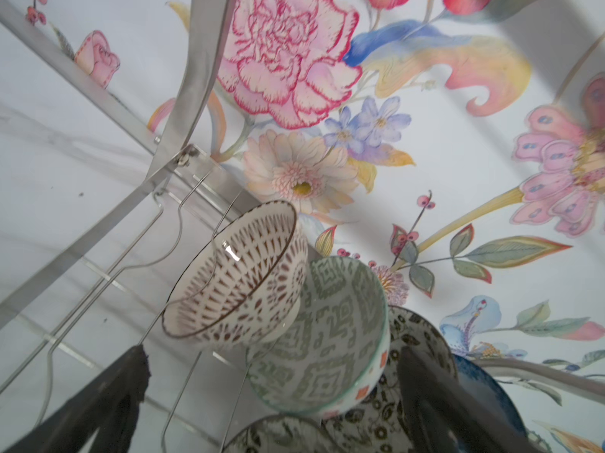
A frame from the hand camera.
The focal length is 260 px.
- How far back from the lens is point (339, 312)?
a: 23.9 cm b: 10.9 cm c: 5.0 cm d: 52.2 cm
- a: 23.9 cm
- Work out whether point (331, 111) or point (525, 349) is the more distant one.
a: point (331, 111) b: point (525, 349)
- b: point (525, 349)
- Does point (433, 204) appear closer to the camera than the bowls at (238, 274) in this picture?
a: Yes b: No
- b: No
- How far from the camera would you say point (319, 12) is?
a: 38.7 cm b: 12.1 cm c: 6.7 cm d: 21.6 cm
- d: 21.6 cm
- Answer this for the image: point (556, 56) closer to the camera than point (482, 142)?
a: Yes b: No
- a: Yes
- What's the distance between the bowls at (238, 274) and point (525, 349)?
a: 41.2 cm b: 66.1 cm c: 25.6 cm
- a: 41.2 cm
